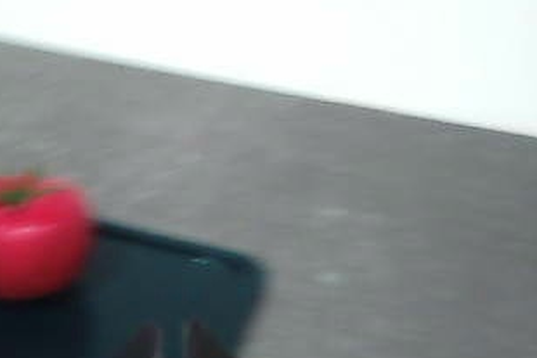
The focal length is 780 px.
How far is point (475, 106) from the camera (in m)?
0.711
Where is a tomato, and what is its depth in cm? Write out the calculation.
Pixel: (19, 236)
Edges: (23, 173), (23, 298)
Apparent size = 298 - 173 = 125 px
True size ≈ 7.5 cm
Distance = focal length · true size / apparent size = 780 · 7.5 / 125 = 46.8 cm
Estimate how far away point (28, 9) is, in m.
0.830
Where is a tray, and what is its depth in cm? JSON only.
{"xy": [155, 301], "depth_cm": 48.2}
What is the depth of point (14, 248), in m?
0.442
